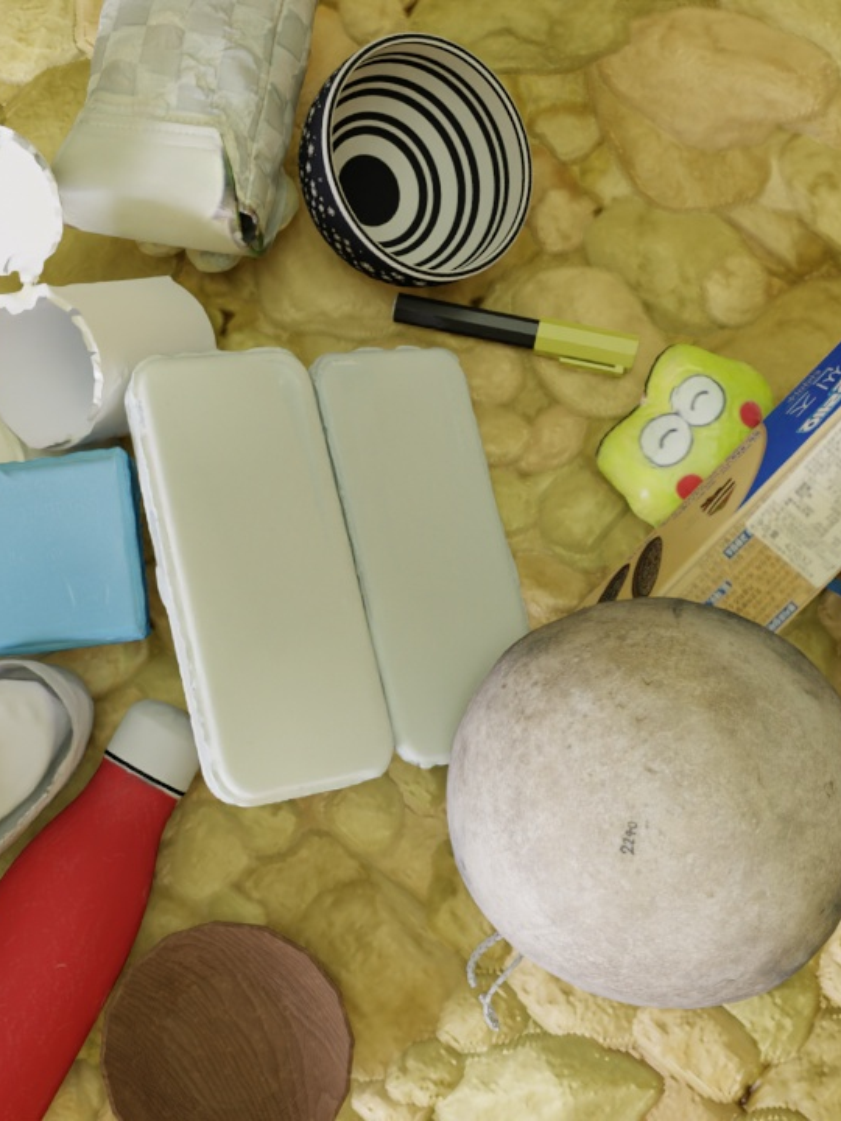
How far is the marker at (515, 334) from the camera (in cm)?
72.5
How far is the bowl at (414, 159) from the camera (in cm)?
71.5
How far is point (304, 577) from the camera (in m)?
0.643
